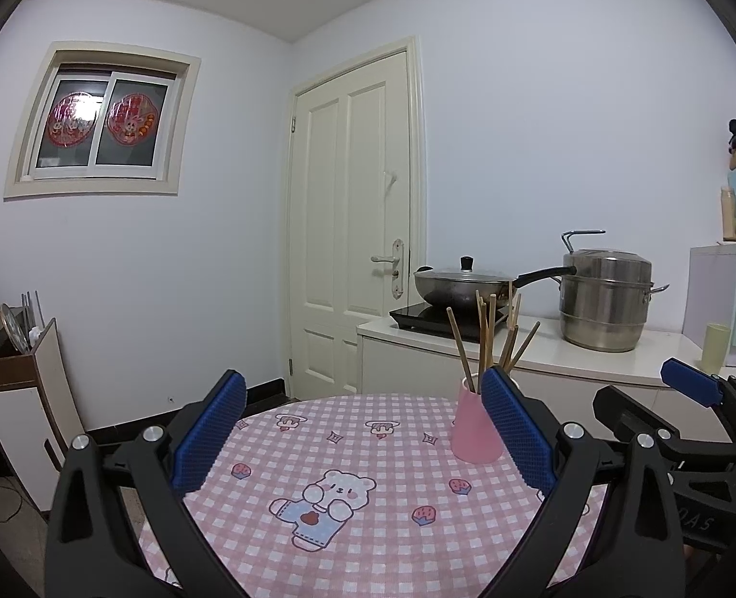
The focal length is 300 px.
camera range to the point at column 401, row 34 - 1097 mm
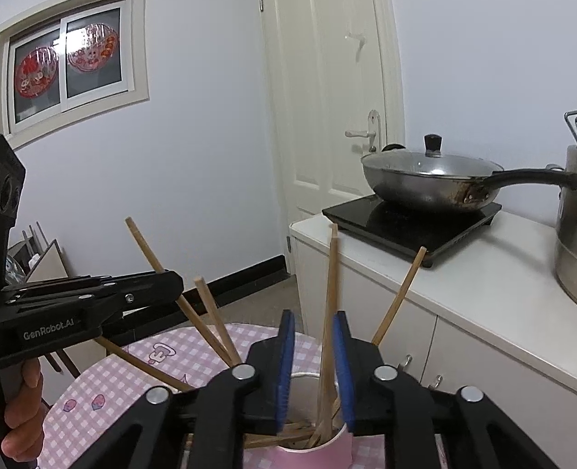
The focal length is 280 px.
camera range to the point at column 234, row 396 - 67 mm
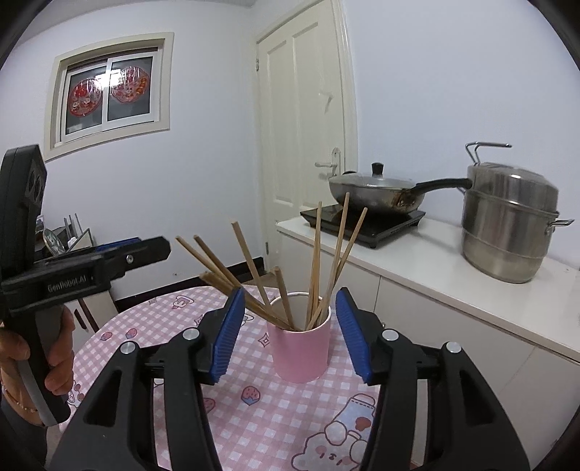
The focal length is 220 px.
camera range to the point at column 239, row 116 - 1562 mm
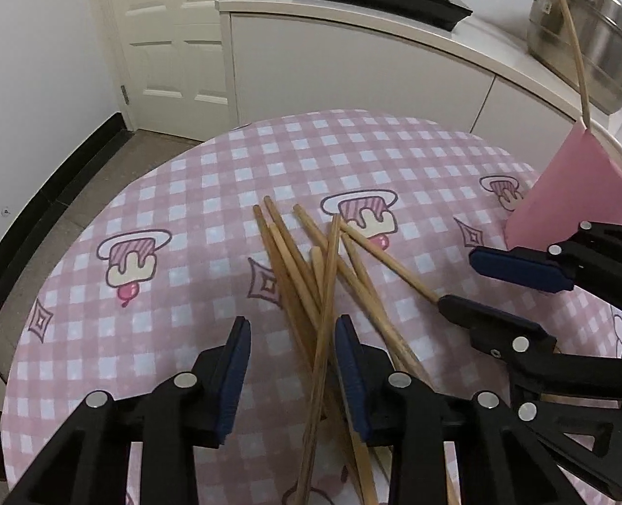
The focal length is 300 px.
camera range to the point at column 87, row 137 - 1108 mm
